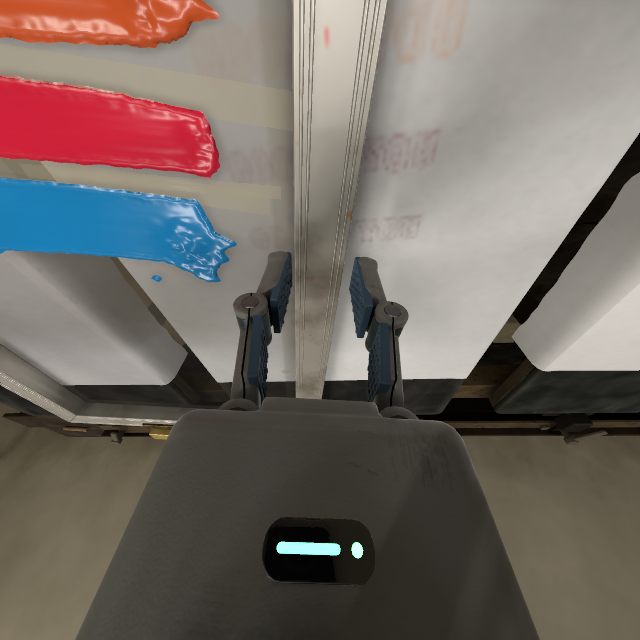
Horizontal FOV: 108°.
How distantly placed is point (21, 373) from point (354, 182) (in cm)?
47.7

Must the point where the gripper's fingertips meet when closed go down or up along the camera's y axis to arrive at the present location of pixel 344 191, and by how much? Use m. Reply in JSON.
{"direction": "up", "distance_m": 0.052}

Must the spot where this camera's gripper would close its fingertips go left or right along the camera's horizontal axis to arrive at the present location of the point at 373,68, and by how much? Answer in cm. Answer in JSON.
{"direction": "right", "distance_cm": 2.2}

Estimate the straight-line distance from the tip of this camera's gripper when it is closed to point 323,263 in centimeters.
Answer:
3.5

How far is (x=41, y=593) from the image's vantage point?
1.109m

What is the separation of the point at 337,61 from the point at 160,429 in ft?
1.708

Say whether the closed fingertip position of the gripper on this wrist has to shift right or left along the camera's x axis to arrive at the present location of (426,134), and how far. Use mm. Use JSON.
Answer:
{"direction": "right", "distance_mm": 60}

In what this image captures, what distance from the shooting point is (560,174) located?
5.60 inches

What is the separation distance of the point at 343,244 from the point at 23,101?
18.9 centimetres

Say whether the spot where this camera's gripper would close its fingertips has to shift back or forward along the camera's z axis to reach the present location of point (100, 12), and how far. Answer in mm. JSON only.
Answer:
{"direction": "back", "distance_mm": 34}

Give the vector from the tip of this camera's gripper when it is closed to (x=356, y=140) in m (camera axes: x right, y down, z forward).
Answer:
(0.017, -0.068, -0.021)

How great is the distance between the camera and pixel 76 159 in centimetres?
14.0

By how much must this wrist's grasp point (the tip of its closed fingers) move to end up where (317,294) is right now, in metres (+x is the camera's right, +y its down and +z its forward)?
(-0.003, 0.000, 0.049)

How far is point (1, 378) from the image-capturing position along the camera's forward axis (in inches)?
11.72

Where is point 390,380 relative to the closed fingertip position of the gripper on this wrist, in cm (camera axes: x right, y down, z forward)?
(2.3, 4.1, -5.6)

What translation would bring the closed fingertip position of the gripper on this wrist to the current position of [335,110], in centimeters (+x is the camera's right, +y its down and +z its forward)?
(0.6, -7.6, -2.9)

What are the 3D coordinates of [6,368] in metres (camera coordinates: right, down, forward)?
(-0.397, 0.061, 0.290)

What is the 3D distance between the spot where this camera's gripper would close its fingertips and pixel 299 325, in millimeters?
82

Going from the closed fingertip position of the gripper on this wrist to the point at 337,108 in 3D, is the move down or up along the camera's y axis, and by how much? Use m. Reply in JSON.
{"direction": "up", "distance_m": 0.077}

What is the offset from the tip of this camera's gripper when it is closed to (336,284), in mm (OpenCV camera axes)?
(12, -7, 41)
